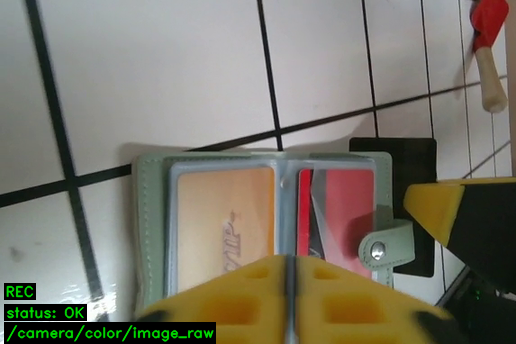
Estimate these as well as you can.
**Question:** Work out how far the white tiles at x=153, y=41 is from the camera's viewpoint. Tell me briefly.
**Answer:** Looks like 0.141 meters.

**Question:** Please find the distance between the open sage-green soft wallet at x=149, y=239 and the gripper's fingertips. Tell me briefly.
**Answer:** Something like 0.070 meters.

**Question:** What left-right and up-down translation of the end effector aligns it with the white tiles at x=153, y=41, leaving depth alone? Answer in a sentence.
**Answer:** Shift 0.055 meters to the left and 0.045 meters up.

